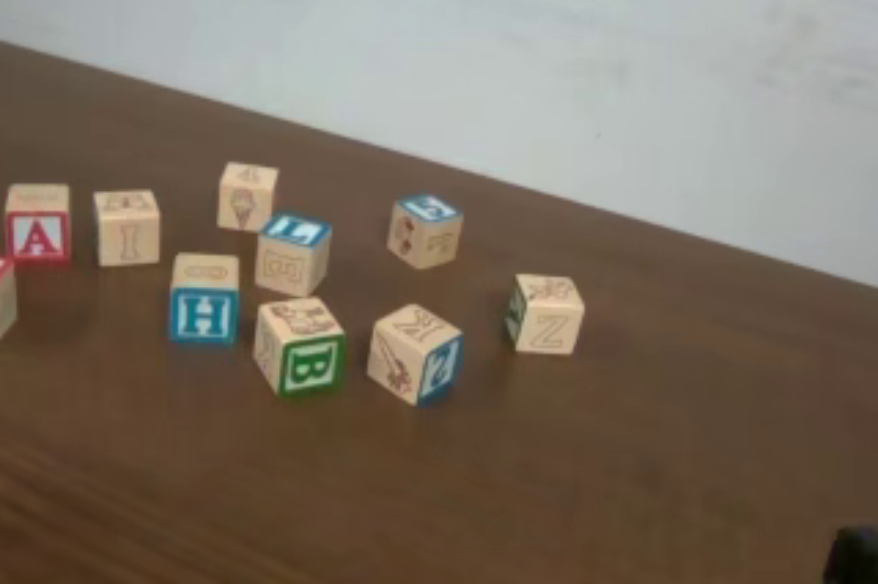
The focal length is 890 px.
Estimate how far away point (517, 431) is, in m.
0.398
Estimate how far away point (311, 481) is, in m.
0.352
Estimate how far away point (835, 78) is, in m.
0.542
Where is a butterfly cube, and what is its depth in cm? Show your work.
Position in the image: (418, 341)
Edges: (375, 330), (457, 380)
Apparent span = √((457 − 375)² + (380 − 330)²) = 96 px
Physical span ≈ 4.6 cm
Distance from the camera = focal length × physical span ÷ apparent span = 890 × 4.6 ÷ 96 = 42.6 cm
